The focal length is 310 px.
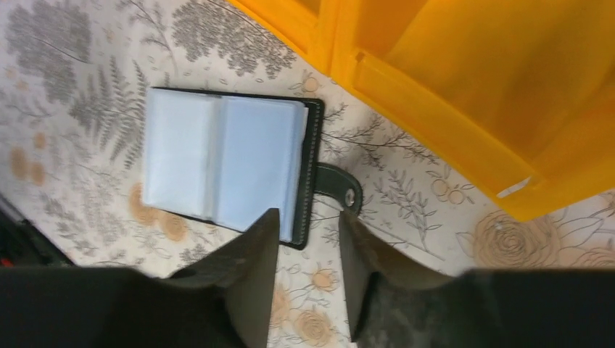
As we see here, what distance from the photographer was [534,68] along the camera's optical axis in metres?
0.16

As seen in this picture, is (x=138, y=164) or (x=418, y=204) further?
(x=138, y=164)

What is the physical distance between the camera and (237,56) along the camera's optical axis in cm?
23.4

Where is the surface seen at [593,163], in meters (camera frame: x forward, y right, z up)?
(0.105, 0.095, 0.005)

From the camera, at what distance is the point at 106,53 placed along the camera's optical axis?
0.29m

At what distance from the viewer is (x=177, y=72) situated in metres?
0.26

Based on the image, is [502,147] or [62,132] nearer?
[502,147]

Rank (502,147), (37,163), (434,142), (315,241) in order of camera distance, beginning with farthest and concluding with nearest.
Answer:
1. (37,163)
2. (315,241)
3. (434,142)
4. (502,147)

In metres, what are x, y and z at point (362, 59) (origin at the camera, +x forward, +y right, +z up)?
(0.151, 0.025, 0.057)

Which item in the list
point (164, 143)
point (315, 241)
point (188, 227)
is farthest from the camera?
point (188, 227)

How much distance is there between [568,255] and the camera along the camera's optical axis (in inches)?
6.36

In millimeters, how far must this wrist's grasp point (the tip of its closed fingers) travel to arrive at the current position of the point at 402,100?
72

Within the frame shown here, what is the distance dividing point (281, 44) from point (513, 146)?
0.16m

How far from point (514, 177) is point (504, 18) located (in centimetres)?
9.0

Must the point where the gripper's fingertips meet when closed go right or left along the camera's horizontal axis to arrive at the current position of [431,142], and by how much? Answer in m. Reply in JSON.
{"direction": "right", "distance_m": 0.060}

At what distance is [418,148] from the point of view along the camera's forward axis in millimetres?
188

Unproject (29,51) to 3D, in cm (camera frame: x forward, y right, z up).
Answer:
(34.5, -31.2, 14.1)

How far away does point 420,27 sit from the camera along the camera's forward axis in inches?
7.04

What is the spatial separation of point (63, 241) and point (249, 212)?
268 millimetres

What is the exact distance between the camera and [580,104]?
153mm

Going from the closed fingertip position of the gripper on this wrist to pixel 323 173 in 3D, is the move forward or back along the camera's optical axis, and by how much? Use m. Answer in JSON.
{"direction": "forward", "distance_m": 0.063}

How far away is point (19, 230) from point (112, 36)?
0.907ft

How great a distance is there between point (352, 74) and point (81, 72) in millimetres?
298

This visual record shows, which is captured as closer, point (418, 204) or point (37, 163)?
point (418, 204)

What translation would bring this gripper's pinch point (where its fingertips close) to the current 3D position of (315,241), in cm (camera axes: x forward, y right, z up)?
(7.1, 0.5, -2.7)

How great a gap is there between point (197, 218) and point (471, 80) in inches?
8.69

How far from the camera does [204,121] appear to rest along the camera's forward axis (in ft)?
0.77
